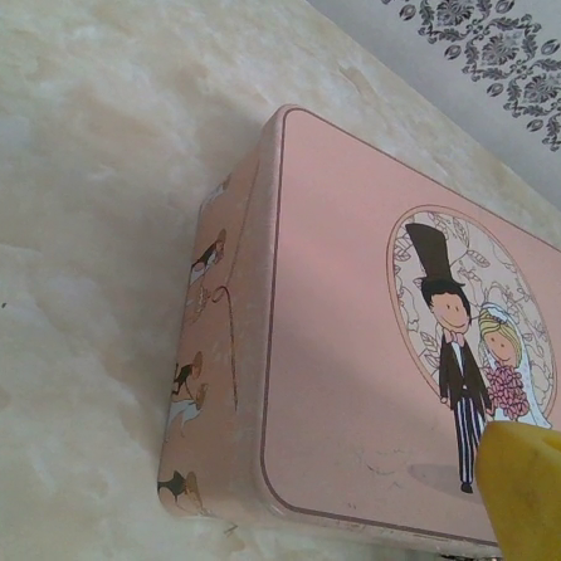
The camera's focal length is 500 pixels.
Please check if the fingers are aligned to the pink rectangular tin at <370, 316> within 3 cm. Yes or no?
No.
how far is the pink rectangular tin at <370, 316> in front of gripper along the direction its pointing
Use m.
0.102 m forward.
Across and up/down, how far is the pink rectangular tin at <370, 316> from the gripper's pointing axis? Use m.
0.056 m right, then 0.035 m down.
